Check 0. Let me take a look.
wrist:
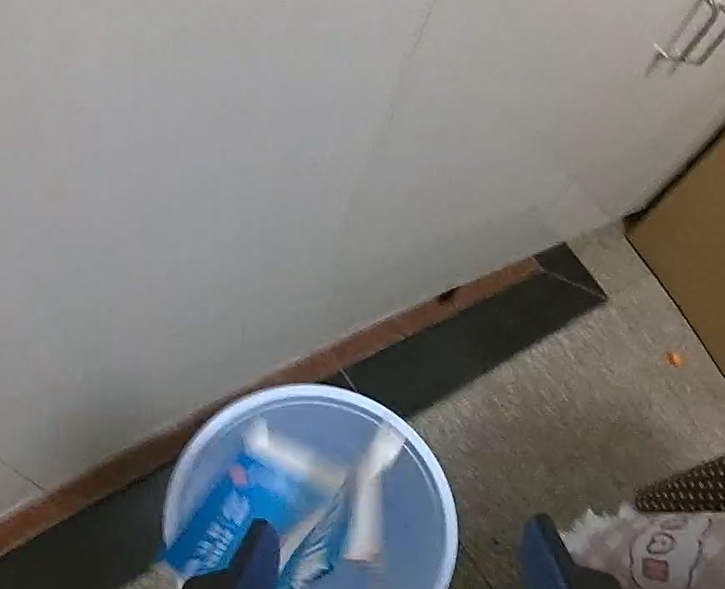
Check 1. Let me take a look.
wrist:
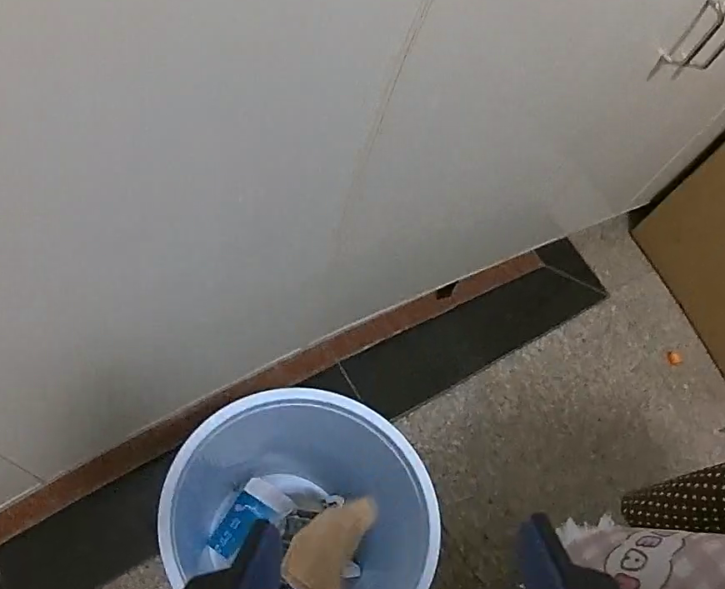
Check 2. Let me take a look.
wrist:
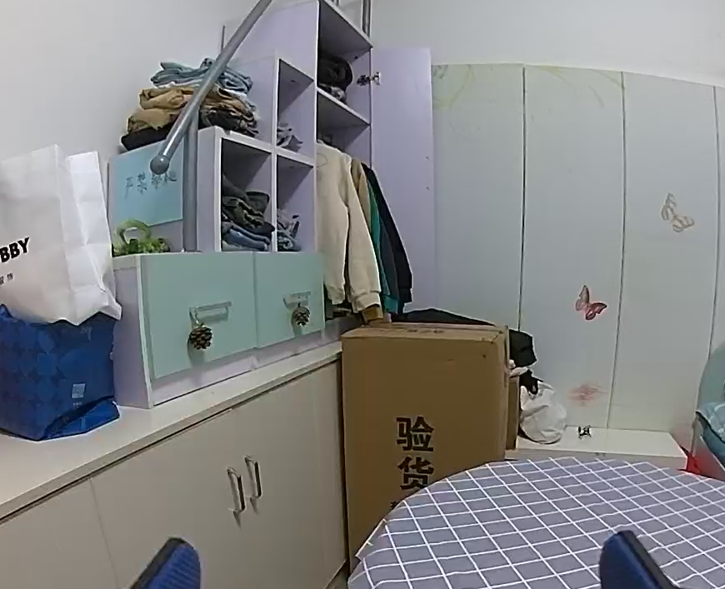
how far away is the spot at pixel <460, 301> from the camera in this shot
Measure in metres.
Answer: 2.03
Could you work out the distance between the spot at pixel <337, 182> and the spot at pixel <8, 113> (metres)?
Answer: 1.01
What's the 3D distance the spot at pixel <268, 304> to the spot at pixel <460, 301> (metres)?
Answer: 0.96
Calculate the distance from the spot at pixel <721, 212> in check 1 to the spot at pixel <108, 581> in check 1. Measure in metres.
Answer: 1.28
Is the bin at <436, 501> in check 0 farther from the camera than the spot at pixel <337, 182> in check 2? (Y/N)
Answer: N
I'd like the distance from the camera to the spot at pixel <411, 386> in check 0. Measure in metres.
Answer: 0.77
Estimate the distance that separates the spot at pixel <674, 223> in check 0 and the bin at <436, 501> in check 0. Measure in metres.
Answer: 0.94
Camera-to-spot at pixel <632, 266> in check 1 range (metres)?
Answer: 1.06
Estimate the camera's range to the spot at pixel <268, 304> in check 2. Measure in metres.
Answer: 1.31
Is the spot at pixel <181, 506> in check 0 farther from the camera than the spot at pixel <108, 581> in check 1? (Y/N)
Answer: N
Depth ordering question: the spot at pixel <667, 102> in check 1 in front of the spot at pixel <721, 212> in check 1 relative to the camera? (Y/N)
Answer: Y
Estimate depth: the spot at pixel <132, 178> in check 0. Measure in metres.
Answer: 0.27
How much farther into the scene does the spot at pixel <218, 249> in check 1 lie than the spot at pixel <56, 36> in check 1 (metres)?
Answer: 0.21
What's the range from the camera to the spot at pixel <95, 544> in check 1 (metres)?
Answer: 0.55
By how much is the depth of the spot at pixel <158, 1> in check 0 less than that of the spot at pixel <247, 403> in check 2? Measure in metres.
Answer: 0.85
